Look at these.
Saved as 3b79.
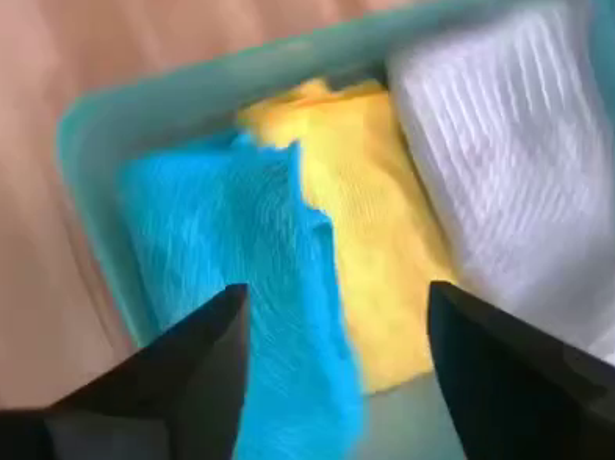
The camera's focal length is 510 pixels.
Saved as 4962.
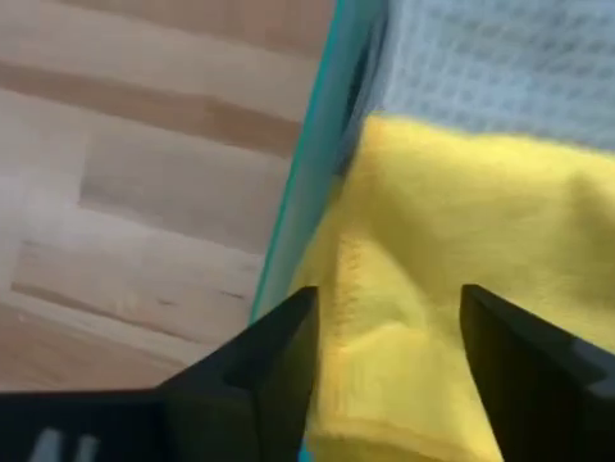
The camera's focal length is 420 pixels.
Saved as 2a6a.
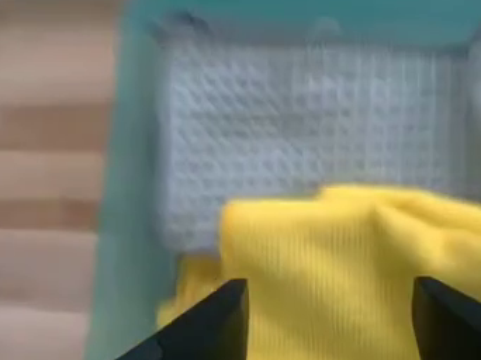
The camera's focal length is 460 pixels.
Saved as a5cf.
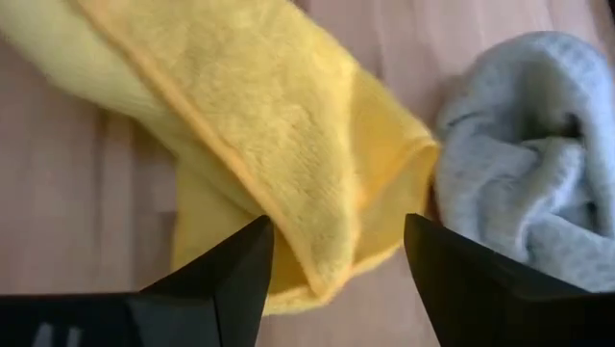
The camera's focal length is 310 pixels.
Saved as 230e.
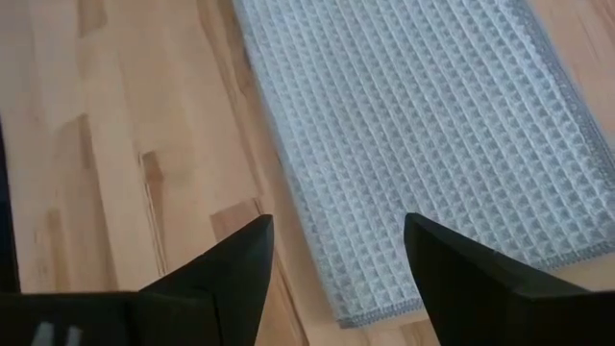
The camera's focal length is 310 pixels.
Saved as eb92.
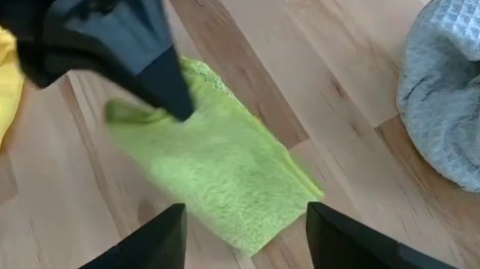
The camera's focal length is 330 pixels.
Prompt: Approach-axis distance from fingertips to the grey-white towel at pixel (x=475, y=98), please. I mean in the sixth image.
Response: Approx. 0.104 meters

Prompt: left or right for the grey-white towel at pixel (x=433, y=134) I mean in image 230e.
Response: Right

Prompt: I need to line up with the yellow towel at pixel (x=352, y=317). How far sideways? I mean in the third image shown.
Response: Right: 0.011 meters

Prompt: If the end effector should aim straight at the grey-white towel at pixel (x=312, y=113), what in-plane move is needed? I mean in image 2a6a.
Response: Left: 0.002 meters / up: 0.029 meters

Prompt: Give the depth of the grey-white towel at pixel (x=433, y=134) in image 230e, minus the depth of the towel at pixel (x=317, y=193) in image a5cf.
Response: 0.064 meters

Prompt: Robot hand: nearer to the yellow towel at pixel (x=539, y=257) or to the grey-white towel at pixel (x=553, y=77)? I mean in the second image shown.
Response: The yellow towel

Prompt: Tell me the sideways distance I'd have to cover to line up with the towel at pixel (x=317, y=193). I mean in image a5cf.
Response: Left: 0.008 meters

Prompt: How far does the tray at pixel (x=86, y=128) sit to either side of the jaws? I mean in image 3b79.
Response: Left: 0.107 meters

